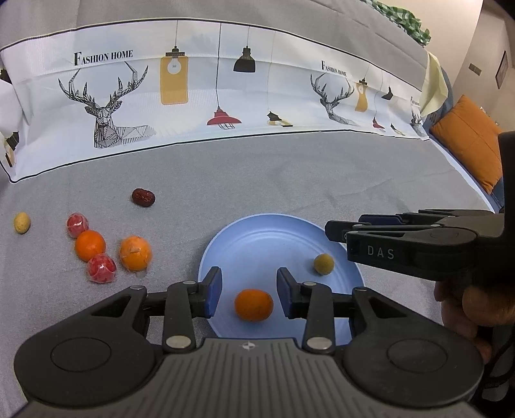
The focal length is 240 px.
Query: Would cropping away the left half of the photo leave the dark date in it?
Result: No
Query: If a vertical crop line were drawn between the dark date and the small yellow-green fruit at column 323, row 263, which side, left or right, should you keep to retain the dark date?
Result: Left
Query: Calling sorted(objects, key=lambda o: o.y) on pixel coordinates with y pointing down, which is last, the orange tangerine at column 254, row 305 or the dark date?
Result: The orange tangerine
